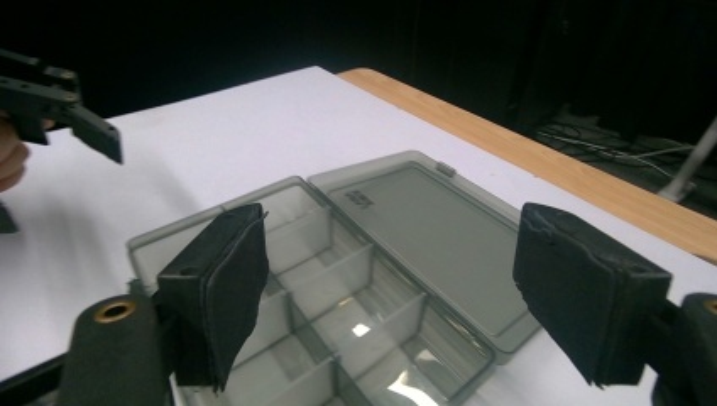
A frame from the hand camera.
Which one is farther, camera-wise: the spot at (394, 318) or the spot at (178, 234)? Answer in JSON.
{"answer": "spot at (178, 234)"}
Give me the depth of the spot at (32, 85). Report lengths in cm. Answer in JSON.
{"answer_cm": 22.7}
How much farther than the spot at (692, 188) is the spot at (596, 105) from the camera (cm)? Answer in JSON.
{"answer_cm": 35.4}
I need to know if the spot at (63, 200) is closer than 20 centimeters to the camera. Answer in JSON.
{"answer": false}
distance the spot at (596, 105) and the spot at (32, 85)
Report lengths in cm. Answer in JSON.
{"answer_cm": 206.3}
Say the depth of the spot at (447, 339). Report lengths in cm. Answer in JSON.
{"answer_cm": 20.9}
